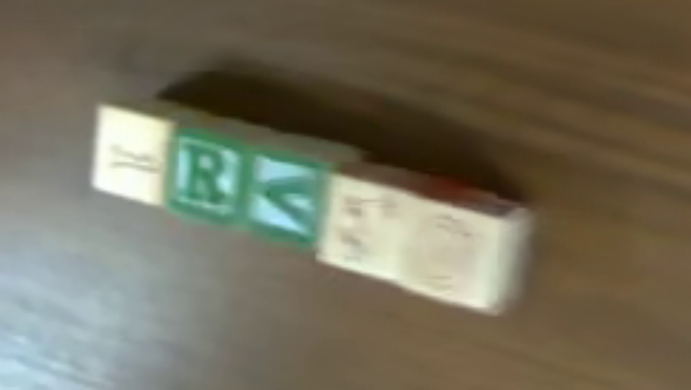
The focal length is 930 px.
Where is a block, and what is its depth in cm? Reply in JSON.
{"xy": [132, 132], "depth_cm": 31.6}
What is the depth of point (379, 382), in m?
0.34
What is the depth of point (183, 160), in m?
0.31
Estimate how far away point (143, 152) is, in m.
0.32
